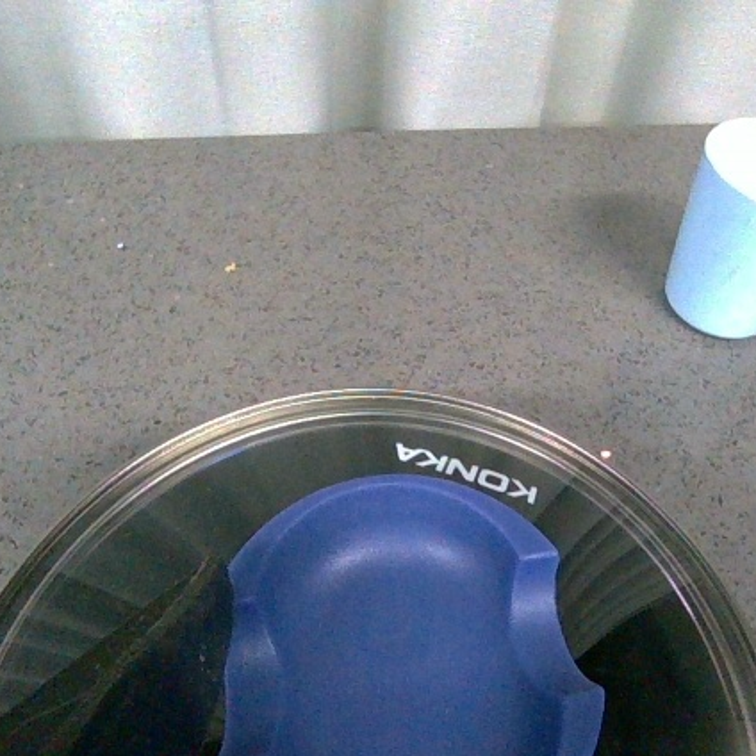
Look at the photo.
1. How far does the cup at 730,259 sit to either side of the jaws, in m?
right by 0.117 m
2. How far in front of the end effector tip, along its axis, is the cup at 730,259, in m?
about 0.233 m
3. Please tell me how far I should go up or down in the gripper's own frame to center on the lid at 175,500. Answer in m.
down by 0.027 m
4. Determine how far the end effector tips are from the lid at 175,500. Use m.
about 0.099 m
